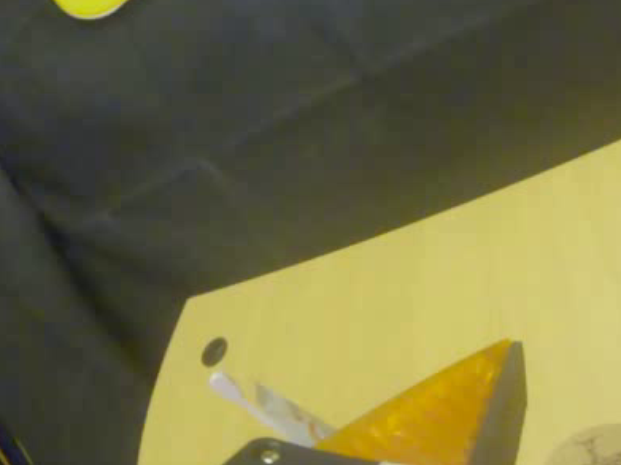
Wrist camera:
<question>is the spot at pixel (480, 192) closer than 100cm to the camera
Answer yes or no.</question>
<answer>yes</answer>
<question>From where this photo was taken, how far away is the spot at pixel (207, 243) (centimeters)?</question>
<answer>97.7cm</answer>
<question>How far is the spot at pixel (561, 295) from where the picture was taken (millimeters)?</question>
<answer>421mm</answer>
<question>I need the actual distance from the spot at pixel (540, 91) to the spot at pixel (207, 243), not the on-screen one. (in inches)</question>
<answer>26.5in</answer>
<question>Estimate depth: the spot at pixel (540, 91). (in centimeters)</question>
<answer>52.6cm</answer>
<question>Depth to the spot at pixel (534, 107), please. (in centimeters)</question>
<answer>54.4cm</answer>
